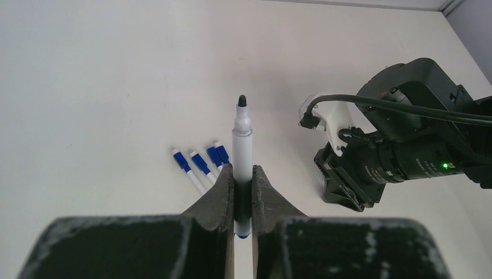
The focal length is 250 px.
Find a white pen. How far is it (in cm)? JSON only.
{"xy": [241, 132], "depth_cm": 10.1}
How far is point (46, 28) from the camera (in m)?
0.433
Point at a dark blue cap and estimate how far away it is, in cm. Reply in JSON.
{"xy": [212, 153], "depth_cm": 39.1}
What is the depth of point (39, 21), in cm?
43.6
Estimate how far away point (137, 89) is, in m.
0.420
